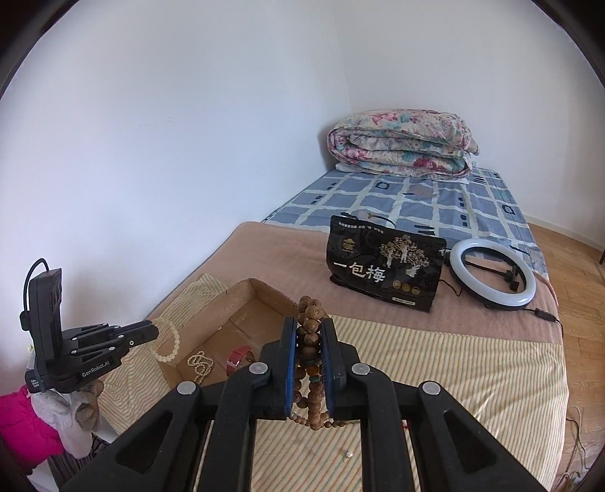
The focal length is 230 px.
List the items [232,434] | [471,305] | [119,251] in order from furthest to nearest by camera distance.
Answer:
[119,251], [471,305], [232,434]

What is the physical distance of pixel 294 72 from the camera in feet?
2.59

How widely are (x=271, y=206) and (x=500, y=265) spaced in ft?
2.71

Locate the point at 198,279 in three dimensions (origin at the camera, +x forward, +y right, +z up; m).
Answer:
(0.609, -0.299, -0.046)

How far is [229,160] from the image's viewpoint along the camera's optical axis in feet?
2.21

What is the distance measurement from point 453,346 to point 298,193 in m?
0.88

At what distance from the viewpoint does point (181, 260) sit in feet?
2.02

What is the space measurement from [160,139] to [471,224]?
0.97 m

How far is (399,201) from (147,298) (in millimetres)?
905

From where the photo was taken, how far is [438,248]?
35.2 cm

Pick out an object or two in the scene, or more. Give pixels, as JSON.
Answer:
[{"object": "pearl strand", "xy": [200, 365]}, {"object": "brown bead necklace", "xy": [312, 340]}]

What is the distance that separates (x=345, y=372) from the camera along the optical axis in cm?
7.2

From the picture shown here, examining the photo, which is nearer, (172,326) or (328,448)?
(328,448)

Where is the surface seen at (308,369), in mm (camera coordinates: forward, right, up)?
(105, 2, -52)

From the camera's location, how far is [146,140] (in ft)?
1.38

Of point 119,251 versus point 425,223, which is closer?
point 119,251

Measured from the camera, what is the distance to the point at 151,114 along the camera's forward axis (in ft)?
1.32

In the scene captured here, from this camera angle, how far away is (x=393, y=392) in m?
0.06
